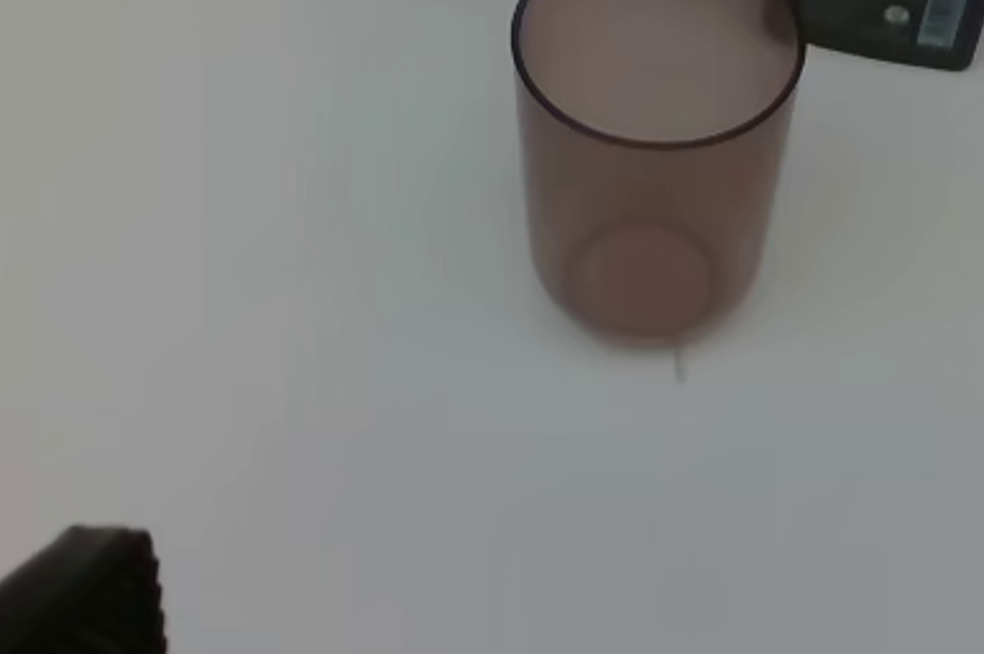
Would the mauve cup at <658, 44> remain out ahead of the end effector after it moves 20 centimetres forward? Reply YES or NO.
YES.
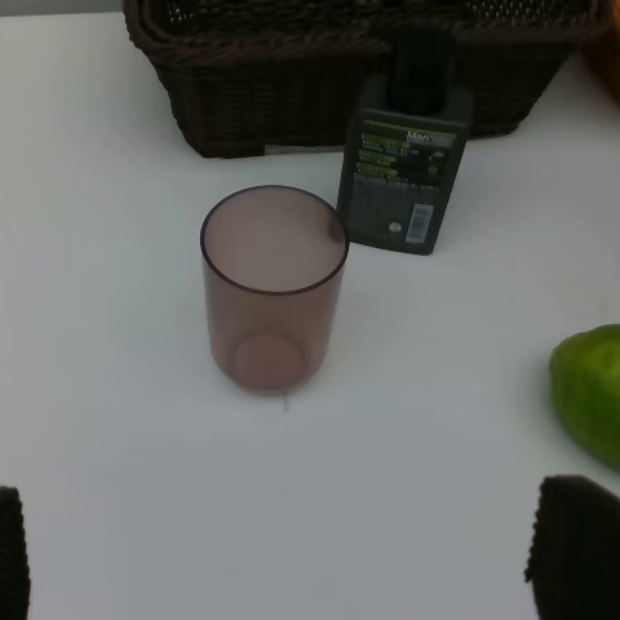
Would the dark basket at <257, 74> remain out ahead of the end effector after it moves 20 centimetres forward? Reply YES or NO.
YES.
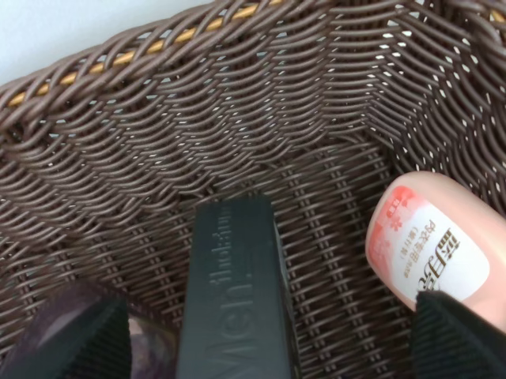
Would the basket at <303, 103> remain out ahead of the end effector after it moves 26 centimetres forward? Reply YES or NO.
NO.
